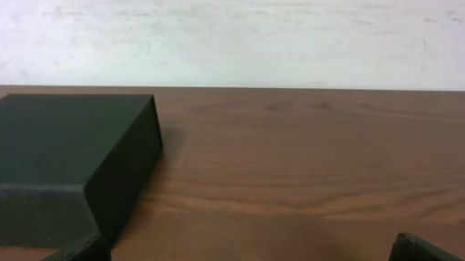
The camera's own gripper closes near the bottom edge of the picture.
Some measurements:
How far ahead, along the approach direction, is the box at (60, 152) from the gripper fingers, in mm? 172 millimetres
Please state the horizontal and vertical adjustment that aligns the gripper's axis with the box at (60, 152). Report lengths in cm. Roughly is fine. left 17 centimetres; down 5 centimetres
